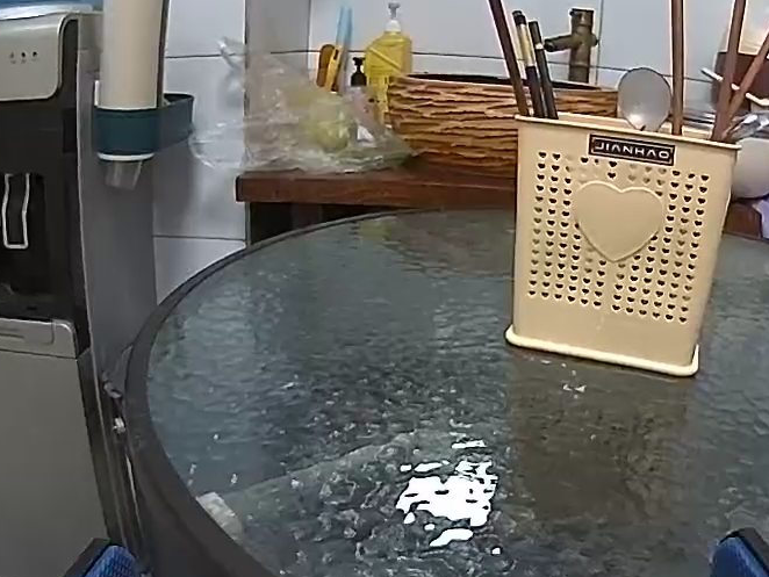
Is the cream perforated utensil holder at (622, 245) most distant from the left or right edge of the photo?
(a) right (b) left
b
Which direction of camera yaw, left or right, would take the cream perforated utensil holder at (622, 245) farther from the middle of the image?
(a) left (b) right
a
